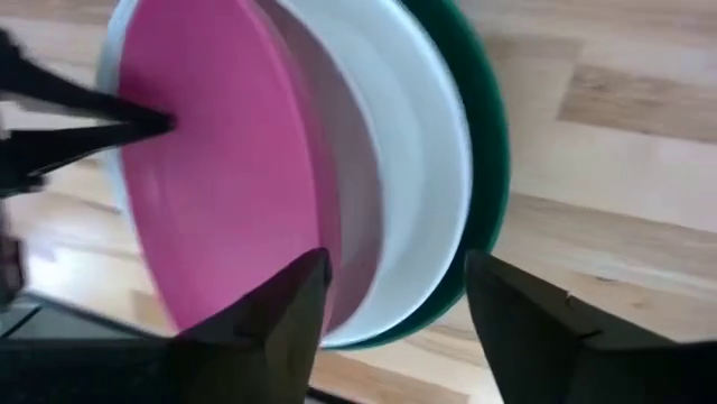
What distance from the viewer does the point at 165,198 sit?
0.754 feet

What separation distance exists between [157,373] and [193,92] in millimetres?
191

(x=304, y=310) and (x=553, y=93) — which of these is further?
(x=553, y=93)

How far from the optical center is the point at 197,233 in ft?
0.744

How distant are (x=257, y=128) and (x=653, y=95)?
7.74 inches

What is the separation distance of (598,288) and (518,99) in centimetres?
12.5

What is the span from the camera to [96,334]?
398 mm

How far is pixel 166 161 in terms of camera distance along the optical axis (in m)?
0.222

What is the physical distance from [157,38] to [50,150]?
0.247ft

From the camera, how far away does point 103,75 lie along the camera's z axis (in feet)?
0.667

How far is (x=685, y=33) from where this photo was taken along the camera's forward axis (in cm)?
16.5

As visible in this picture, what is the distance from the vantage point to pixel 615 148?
18.9 centimetres

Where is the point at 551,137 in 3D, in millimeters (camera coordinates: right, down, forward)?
(103, -35, 196)

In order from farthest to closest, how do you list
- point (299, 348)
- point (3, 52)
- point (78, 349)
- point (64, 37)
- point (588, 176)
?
point (64, 37), point (588, 176), point (3, 52), point (299, 348), point (78, 349)

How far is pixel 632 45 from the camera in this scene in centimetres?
17.2

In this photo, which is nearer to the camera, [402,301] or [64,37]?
[402,301]

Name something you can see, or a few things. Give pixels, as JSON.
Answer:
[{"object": "white plate", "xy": [403, 168]}]

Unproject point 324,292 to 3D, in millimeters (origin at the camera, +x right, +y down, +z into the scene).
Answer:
(-10, 24, 98)
